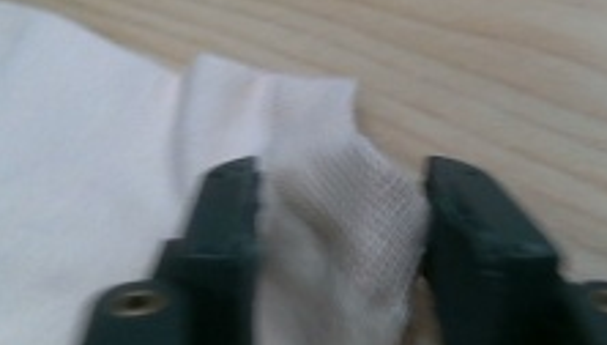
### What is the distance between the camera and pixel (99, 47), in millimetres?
around 165 millimetres

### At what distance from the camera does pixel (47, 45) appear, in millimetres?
around 169 millimetres

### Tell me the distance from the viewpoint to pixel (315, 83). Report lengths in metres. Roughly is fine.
around 0.14 metres

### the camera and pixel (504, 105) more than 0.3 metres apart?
no

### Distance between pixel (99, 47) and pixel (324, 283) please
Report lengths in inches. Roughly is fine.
around 4 inches

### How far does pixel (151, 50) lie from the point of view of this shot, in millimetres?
around 161 millimetres

